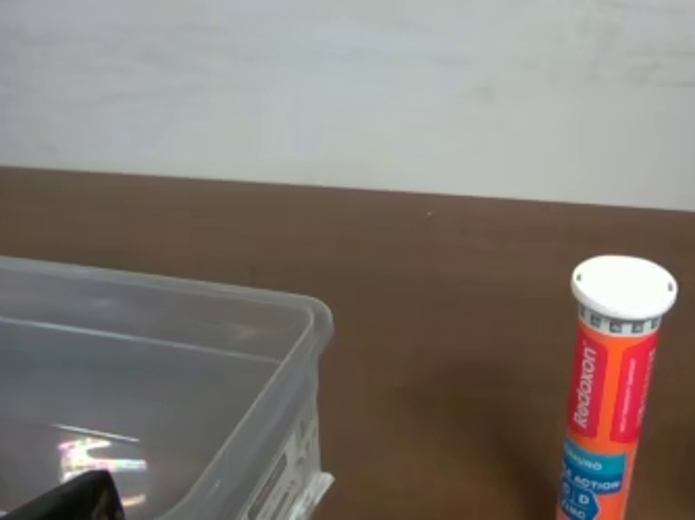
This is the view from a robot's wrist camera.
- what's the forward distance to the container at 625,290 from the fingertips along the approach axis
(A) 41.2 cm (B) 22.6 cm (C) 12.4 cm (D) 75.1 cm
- C
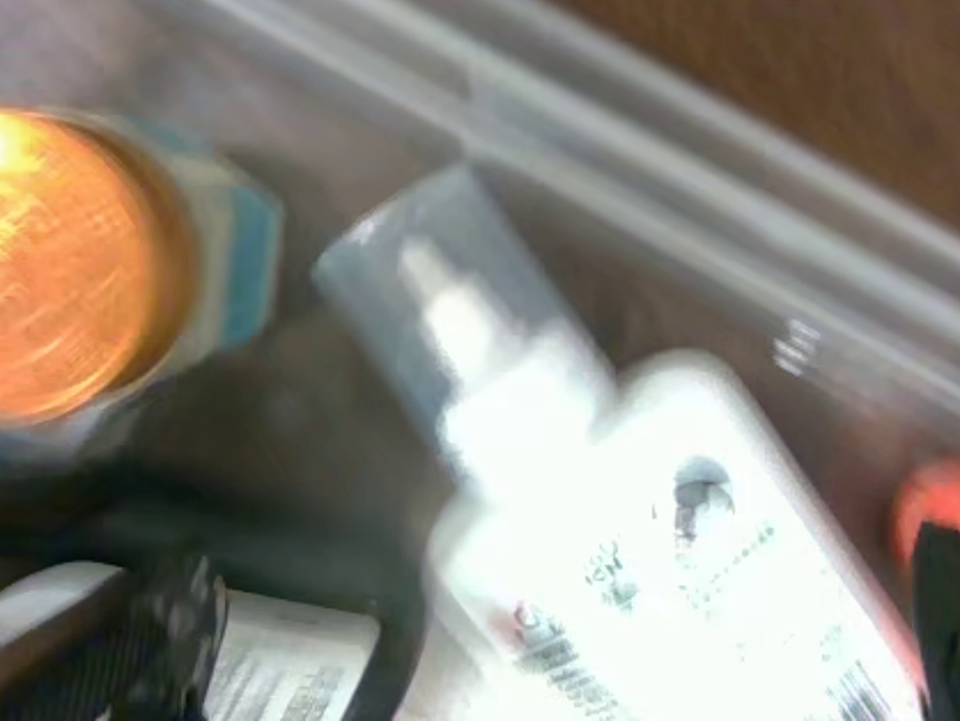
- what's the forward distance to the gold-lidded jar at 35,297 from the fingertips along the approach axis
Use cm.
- 1.2 cm
